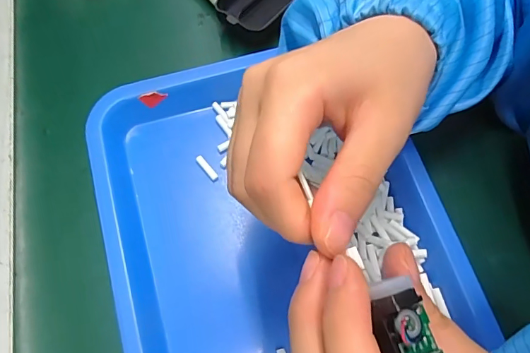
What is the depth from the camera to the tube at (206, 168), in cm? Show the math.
Edges: (196, 156), (217, 180)
Physical size across the line of sight: about 2.4 cm
Size in pixels = sqrt((217 - 196)^2 + (180 - 156)^2) = 32 px
Focal length: about 400 px
Distance from the camera = focal length * physical size / size in pixels = 400 * 2.4 / 32 = 30.0 cm
